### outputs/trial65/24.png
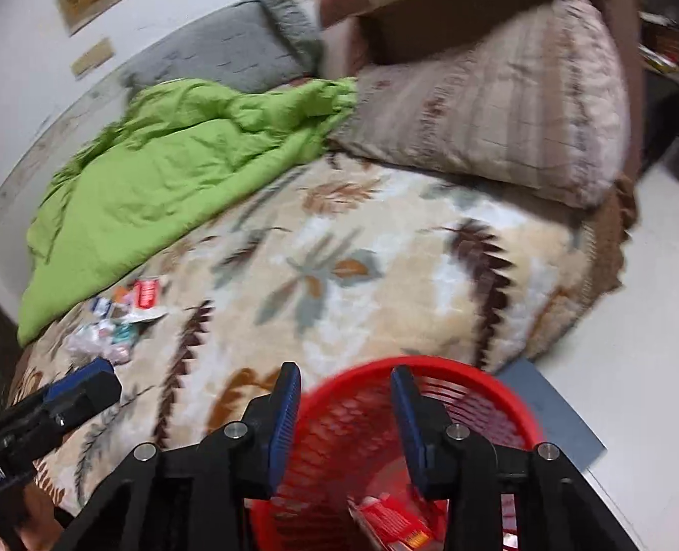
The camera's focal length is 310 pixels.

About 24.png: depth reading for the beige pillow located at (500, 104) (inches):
12.1
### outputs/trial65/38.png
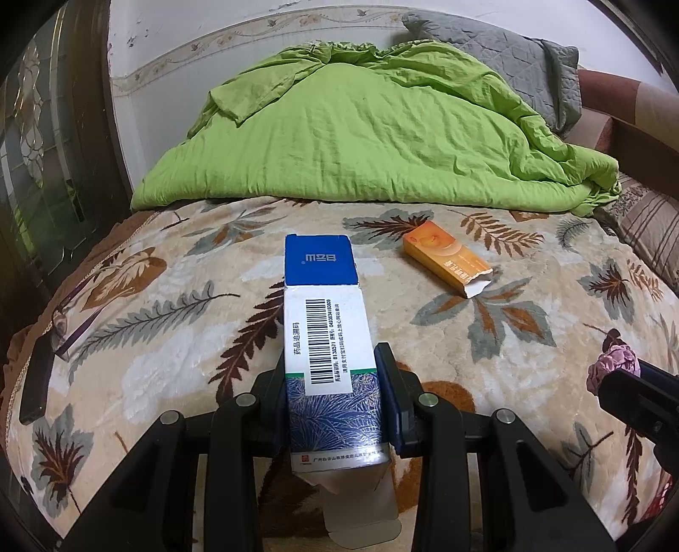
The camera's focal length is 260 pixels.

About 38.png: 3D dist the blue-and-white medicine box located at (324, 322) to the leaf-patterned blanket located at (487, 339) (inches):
6.8
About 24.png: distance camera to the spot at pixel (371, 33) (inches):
28.1
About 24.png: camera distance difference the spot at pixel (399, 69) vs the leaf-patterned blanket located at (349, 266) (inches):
10.4
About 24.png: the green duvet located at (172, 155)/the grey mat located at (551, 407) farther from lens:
green duvet
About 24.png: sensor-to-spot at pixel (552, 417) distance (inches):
11.3
